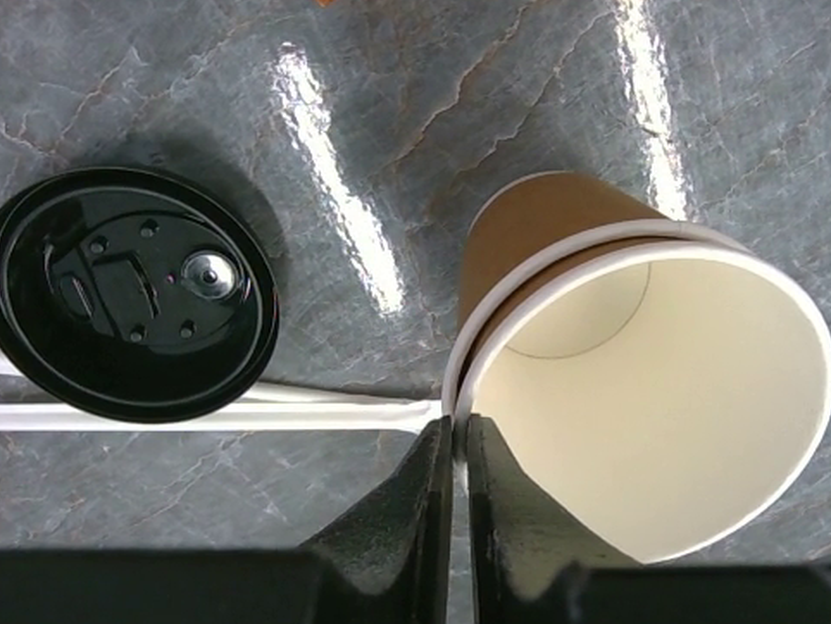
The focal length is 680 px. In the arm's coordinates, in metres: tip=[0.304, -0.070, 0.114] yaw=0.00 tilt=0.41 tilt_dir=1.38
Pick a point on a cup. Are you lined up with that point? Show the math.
Cup: pixel (647, 399)
Where the gripper would land: (437, 266)
Gap right in the image ≈ 0.058 m
Gap up in the image ≈ -0.019 m
Image right, in the arm's axes = (cos(yaw), sin(yaw)) = (cos(0.00), sin(0.00)) = (1.000, 0.000)
Image up, in the arm's axes = (-sin(yaw), cos(yaw)) = (0.000, 1.000)
Move = gap right · image right + gap up · image up = 0.058 · (1.000, 0.000) + (-0.019) · (0.000, 1.000) = (0.058, -0.019) m
Goal = tip + move = (0.304, -0.070) + (0.058, -0.019) = (0.362, -0.089) m
Length of the move = √(0.058² + (-0.019)²) = 0.061 m
Lined up (within 0.02 m)? 0.061 ≥ 0.02, so no
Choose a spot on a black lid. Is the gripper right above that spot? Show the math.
Black lid: pixel (126, 293)
Where the gripper would land: (437, 266)
Gap right in the image ≈ -0.106 m
Gap up in the image ≈ -0.002 m
Image right, in the arm's axes = (cos(yaw), sin(yaw)) = (cos(0.00), sin(0.00)) = (1.000, 0.000)
Image up, in the arm's axes = (-sin(yaw), cos(yaw)) = (0.000, 1.000)
Move = gap right · image right + gap up · image up = -0.106 · (1.000, 0.000) + (-0.002) · (0.000, 1.000) = (-0.106, -0.002) m
Goal = tip + move = (0.304, -0.070) + (-0.106, -0.002) = (0.198, -0.072) m
Length of the move = √((-0.106)² + (-0.002)²) = 0.106 m
Lined up (within 0.02 m)? 0.106 ≥ 0.02, so no
